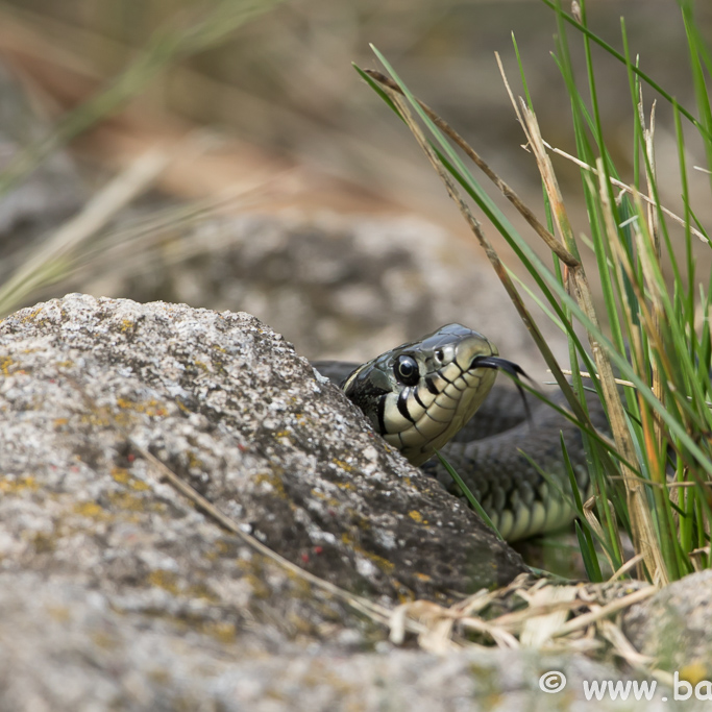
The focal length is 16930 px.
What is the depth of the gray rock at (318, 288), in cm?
346.7
